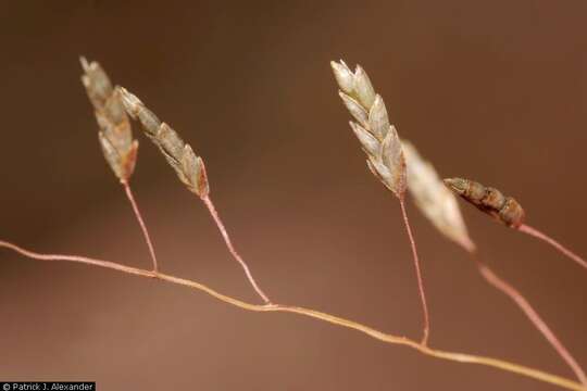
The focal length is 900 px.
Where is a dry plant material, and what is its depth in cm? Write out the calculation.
Location: (378, 149)
Edges: (341, 60), (426, 342)
Span in pixels = √((426 − 341)² + (342 − 60)²) = 295 px
Actual span ≈ 1.0 cm
Depth = focal length × actual span ÷ span in pixels = 900 × 1.0 ÷ 295 = 3.1 cm
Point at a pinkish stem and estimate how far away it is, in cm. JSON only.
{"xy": [417, 275], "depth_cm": 3.0}
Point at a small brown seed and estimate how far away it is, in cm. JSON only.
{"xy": [488, 201], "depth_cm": 3.0}
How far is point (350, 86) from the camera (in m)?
0.031
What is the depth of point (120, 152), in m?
0.031
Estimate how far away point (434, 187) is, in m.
0.026
